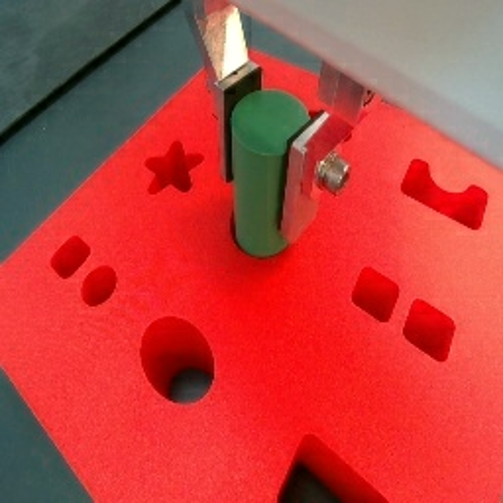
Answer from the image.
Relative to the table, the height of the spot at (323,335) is 1.9 inches.
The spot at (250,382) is 1.9 inches above the table.
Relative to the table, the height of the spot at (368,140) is 2.0 inches.
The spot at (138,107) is 0.0 inches above the table.
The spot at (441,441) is 1.9 inches above the table.
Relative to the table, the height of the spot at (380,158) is 2.0 inches.
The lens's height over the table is 6.9 inches.
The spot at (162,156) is 2.0 inches above the table.
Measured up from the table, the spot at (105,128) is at 0.0 inches.
